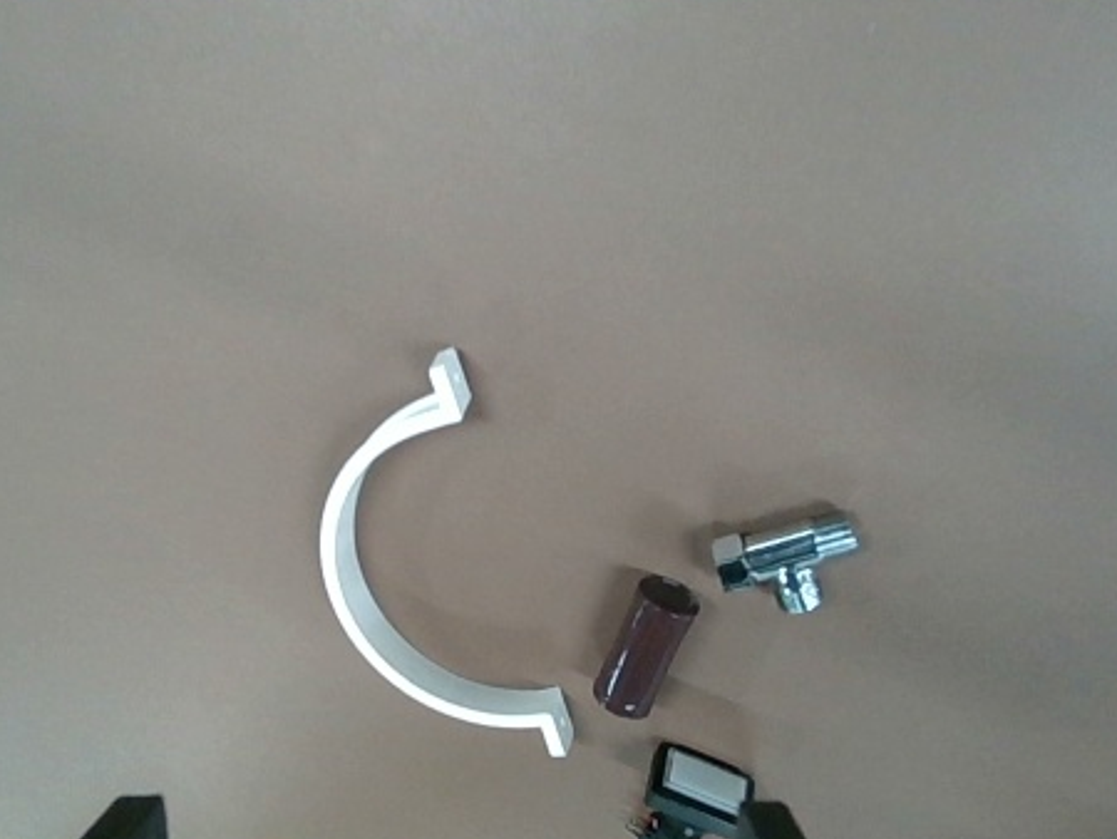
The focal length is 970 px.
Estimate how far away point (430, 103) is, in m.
0.386
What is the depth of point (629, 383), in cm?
41.1
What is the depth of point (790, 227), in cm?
37.5
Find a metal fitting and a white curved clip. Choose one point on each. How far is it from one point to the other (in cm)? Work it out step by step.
Metal fitting: at (783, 559), depth ≈ 40.6 cm
White curved clip: at (395, 659), depth ≈ 47.0 cm
Gap in the image plane ≈ 17.9 cm
Depth gap = 47.0 - 40.6 = 6.4 cm
Distance = √(gap in the image plane² + depth gap²) = √(17.9² + 6.4²) = 19.0 cm
